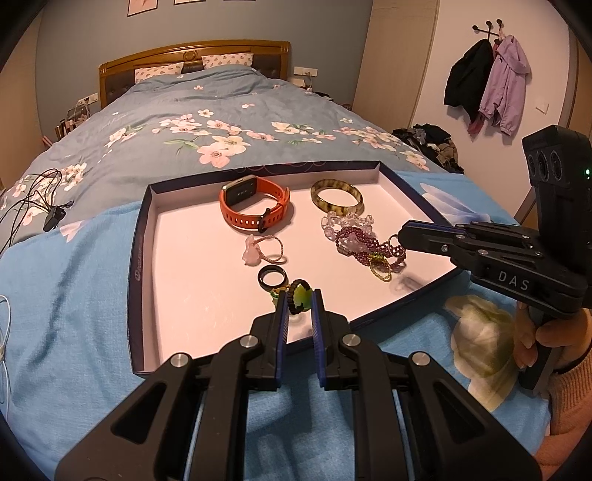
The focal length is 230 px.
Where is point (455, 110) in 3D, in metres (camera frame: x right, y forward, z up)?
(1.174, 1.193, 0.960)

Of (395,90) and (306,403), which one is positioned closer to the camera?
(306,403)

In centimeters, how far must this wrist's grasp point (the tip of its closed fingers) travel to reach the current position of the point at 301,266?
5.7

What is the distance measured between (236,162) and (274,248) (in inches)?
11.60

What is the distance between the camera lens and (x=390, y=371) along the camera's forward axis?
0.219 feet

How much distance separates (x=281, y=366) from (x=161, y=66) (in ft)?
7.142

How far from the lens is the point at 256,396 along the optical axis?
111 mm

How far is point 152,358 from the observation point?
106 millimetres

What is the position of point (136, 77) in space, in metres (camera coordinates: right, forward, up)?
(-1.335, 1.149, 1.333)

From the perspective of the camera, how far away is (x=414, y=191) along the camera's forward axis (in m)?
0.255

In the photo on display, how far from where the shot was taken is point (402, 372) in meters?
0.066

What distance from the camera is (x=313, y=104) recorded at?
1042 mm

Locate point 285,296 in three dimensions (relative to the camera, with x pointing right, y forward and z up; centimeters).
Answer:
(-0.6, 11.3, -2.9)

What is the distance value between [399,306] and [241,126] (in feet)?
2.333

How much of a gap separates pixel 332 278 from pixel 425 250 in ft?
0.253

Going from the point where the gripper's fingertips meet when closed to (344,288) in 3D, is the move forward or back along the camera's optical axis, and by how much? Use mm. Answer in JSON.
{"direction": "forward", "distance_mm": 47}

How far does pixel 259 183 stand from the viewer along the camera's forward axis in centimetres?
23.8

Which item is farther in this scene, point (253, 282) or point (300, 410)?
point (253, 282)

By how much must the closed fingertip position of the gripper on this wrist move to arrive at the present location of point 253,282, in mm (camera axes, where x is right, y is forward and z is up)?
(-34, 39, 2)

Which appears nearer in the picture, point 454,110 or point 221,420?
point 221,420

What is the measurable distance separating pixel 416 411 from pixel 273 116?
3.147 feet

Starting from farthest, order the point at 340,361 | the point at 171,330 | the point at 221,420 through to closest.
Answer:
the point at 171,330 > the point at 340,361 > the point at 221,420

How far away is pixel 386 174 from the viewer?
0.292 meters

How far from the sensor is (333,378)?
6.5cm

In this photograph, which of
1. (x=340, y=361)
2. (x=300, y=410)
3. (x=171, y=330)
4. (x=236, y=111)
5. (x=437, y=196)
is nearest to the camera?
(x=340, y=361)

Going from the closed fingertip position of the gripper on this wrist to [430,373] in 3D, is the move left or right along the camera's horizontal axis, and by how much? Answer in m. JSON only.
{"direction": "right", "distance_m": 0.044}

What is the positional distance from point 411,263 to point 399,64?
7.344 ft
